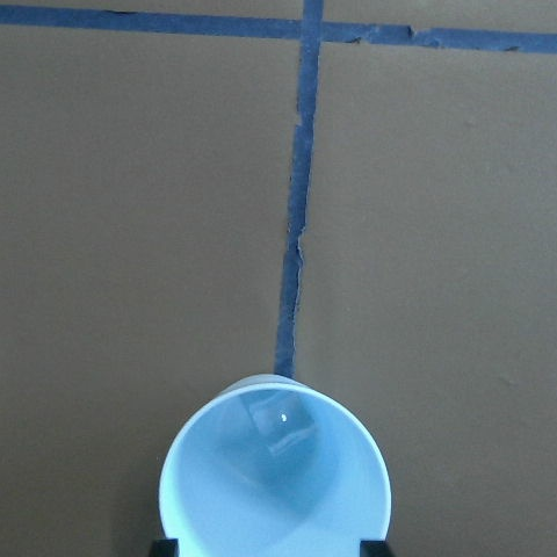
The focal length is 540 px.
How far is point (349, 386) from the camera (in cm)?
25.9
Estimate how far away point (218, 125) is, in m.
0.264
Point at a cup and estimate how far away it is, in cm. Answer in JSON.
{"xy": [274, 472], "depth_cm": 25.4}
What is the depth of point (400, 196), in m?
0.259
